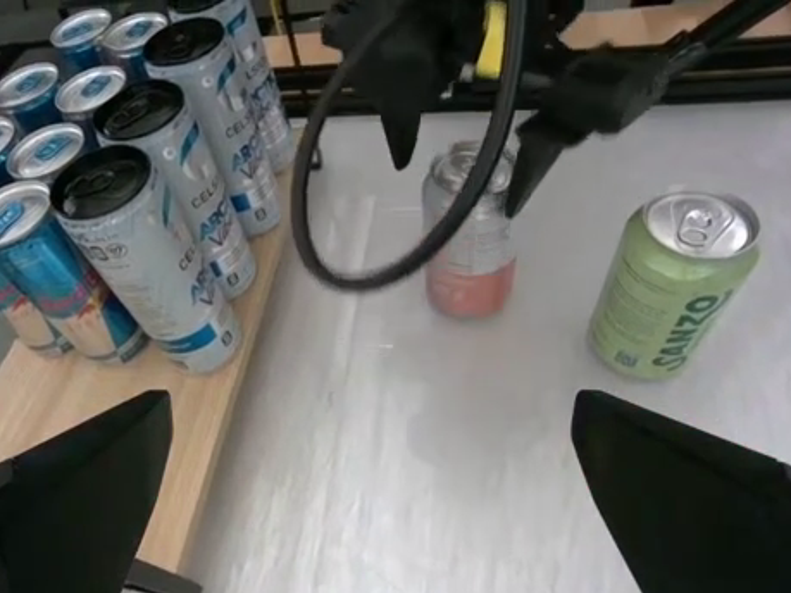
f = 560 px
Is a rightward sweep from the image centre the one that risks meeting the green can @ <686, 252>?
(1) no (2) yes
Answer: (2)
If this photo were rotated a quarter turn clockwise, would the silver-topped can @ <24, 92> end up above or below the pink can @ <469, 273>?
(1) below (2) above
Answer: (2)
Which direction, left or right in the image, do you nudge the green can @ <686, 252> to move it farther from the silver-topped can @ <24, 92>?
(1) left (2) right
Answer: (2)
Ranking the objects by how close they appear to the image's bottom edge, closest first, does the silver-topped can @ <24, 92> rank above the pink can @ <469, 273>?
(1) no (2) yes
Answer: (1)
